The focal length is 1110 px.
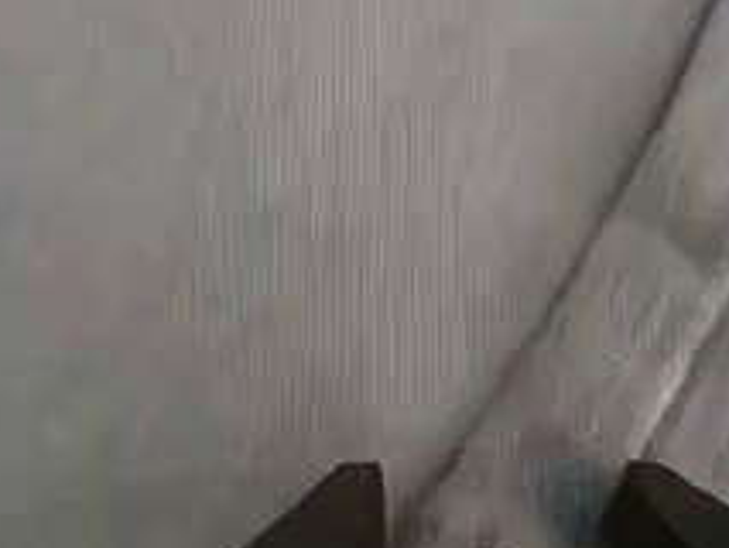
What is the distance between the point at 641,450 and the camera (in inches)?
4.64

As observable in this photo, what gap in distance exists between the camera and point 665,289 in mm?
122

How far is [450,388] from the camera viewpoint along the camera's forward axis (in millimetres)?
120

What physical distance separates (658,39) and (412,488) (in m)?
0.061

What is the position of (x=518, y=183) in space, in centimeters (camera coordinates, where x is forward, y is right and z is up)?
(12.6, 1.7, 1.0)

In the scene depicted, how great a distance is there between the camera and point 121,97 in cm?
12.1

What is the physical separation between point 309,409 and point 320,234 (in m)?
0.019

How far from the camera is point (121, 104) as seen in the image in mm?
121

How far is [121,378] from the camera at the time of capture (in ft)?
0.375

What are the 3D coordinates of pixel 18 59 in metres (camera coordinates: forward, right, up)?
(0.120, -0.037, 0.023)

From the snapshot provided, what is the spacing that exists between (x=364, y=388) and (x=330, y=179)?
0.077 ft

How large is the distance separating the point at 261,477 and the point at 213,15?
0.051m

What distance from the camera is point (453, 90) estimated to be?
128mm

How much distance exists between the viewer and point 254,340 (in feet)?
0.387

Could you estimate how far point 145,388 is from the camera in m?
0.115

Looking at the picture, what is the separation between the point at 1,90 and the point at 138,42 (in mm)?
16

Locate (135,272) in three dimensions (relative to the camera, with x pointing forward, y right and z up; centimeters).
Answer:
(11.7, -2.4, 0.0)
